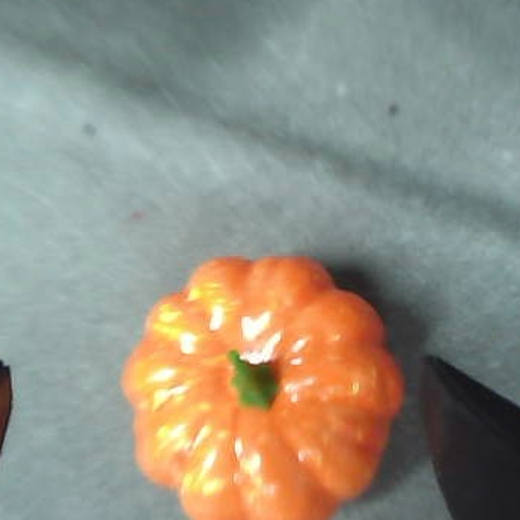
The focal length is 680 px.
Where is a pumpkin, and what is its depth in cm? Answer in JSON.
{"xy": [264, 394], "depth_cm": 17.1}
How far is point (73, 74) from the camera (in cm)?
27.6
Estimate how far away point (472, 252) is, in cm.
22.0
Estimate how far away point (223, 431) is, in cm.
17.3
